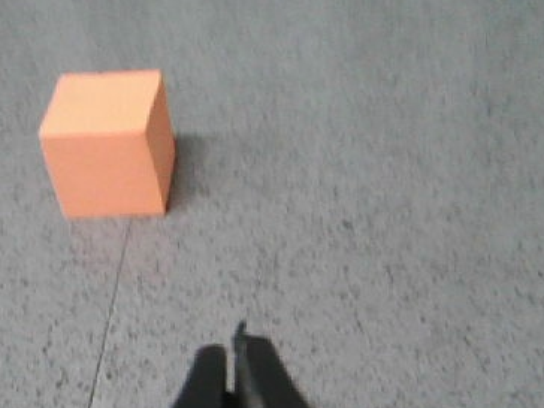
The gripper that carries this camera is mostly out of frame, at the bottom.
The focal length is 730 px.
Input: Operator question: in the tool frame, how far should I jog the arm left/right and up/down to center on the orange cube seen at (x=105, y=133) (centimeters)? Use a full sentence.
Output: To line the gripper up with the orange cube seen at (x=105, y=133) in its own frame, it should move 6.7 centimeters to the left and 3.5 centimeters down.
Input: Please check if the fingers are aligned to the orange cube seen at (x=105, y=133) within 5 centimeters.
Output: no
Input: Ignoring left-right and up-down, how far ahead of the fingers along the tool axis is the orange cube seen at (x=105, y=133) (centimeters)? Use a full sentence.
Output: The approach depth from the fingertips to the orange cube seen at (x=105, y=133) is about 27.7 centimeters.
